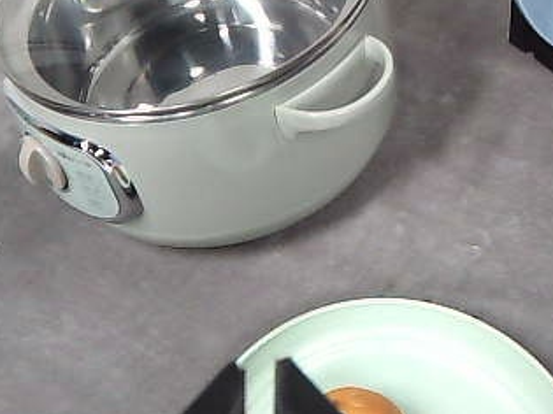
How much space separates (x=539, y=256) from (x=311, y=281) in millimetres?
136

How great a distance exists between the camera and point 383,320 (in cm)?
44.7

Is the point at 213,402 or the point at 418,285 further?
the point at 418,285

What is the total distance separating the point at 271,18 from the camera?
0.58 metres

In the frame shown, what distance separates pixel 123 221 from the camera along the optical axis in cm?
48.1

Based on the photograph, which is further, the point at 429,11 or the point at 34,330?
the point at 429,11

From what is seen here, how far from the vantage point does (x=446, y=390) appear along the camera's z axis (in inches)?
16.82

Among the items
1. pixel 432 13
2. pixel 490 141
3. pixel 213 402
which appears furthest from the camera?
pixel 432 13

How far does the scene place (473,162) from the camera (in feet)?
1.73

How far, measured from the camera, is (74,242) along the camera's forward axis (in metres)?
0.55

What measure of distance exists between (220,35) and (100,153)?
18.3 cm

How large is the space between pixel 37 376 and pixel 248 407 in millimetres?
141

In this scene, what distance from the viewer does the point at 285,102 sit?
421 mm

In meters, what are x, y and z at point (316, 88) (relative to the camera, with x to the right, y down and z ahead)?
(0.022, -0.064, 0.427)

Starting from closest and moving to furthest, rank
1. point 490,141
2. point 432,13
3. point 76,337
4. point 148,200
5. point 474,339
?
point 474,339 < point 148,200 < point 76,337 < point 490,141 < point 432,13

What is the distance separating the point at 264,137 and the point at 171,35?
186mm

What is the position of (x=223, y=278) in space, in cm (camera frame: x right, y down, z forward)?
(-3.4, 4.5, 50.5)

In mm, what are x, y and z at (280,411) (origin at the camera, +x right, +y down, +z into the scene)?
(0, 25, 99)

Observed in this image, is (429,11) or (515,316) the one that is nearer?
(515,316)

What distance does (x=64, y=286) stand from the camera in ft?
1.72

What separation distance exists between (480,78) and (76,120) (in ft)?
0.97

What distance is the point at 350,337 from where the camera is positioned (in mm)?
448

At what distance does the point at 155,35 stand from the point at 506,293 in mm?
302
